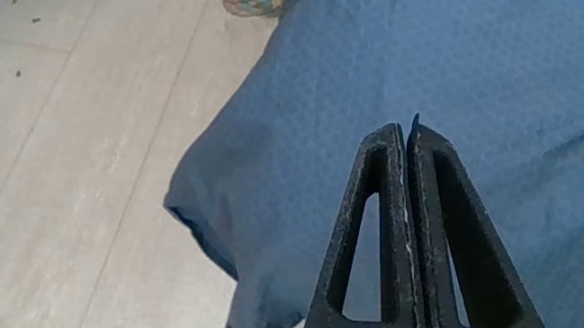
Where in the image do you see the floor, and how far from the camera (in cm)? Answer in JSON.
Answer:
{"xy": [2, 192], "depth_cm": 76.7}

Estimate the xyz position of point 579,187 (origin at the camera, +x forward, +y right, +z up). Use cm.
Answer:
(30.6, 15.7, -1.3)

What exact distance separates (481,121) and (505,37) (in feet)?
0.17

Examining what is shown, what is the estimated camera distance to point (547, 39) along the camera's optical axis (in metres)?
0.33

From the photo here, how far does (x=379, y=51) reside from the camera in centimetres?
33.0

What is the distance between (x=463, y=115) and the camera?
1.042 feet

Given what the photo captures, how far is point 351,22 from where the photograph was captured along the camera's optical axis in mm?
339

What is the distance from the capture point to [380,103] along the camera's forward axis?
0.33 m

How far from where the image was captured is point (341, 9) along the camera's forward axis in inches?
13.50

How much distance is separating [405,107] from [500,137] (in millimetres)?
55

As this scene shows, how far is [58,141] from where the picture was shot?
803mm

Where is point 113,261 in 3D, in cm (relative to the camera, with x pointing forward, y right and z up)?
(72.8, -21.0, -11.6)

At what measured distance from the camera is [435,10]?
0.33 m
